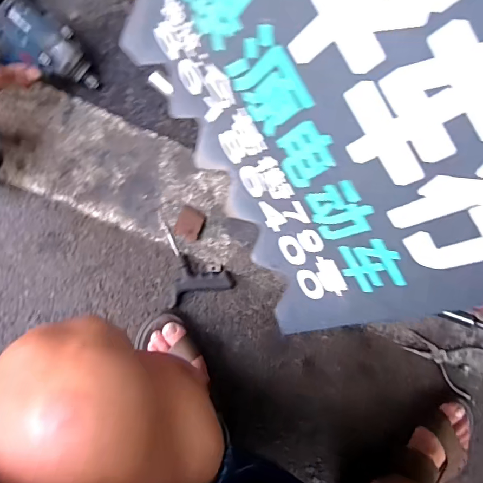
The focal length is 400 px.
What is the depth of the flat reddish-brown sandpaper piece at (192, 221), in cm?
61.1
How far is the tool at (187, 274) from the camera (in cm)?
61.6
